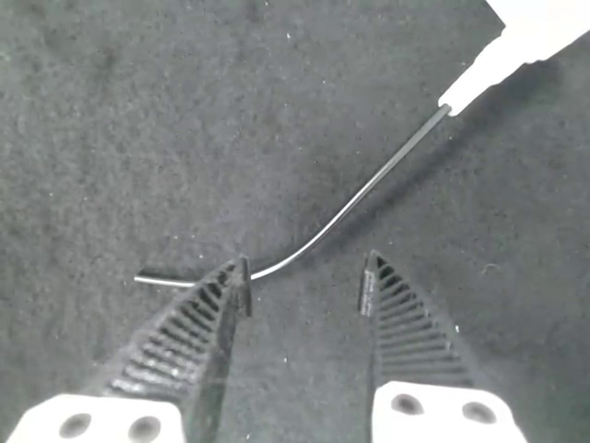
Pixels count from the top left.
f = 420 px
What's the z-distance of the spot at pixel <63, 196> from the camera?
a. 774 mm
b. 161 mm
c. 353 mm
b

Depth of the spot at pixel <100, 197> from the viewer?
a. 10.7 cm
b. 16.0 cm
b

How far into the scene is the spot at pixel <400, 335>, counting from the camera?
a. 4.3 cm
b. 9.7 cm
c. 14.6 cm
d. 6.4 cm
b

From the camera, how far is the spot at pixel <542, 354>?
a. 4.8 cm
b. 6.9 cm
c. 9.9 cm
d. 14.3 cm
d

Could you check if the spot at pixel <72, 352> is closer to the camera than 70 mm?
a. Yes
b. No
b

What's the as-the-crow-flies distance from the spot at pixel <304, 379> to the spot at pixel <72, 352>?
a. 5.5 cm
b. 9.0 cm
b

